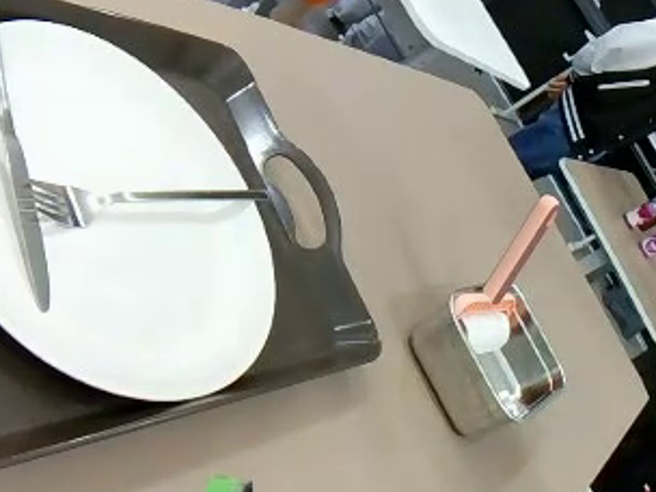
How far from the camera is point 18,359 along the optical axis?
14.45 inches

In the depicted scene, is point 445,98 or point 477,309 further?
point 445,98

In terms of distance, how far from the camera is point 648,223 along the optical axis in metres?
2.469

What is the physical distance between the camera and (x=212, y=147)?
550 mm

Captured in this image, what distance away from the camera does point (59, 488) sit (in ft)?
1.136

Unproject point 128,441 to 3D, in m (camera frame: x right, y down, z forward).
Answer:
(-0.107, 0.100, 0.397)

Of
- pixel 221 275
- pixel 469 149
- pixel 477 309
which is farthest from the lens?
pixel 469 149

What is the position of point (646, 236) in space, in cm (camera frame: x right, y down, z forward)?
(102.2, -3.6, 238.8)

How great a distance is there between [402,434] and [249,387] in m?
0.173

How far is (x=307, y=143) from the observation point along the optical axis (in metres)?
0.720

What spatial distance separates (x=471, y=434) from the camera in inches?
25.47

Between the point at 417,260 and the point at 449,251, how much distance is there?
3.48 inches

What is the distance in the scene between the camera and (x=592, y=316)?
112.9cm

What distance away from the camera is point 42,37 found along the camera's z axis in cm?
46.3

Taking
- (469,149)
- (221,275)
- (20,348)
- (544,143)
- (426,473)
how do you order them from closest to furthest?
(20,348)
(221,275)
(426,473)
(469,149)
(544,143)

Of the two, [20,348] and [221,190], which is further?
[221,190]

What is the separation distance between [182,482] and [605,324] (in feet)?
2.964

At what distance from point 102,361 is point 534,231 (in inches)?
16.60

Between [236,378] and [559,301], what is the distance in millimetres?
690

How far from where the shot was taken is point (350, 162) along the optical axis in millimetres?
762

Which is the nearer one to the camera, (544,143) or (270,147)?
(270,147)

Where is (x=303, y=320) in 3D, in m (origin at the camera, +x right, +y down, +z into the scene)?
(-0.019, 0.053, 0.564)

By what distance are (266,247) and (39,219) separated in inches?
6.71
